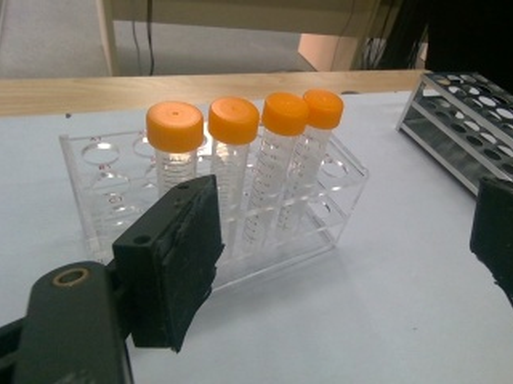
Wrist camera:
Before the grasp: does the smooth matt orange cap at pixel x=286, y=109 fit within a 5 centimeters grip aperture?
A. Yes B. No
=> A. Yes
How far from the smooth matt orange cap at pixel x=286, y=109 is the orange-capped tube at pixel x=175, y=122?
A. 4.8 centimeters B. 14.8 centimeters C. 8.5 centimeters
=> A. 4.8 centimeters
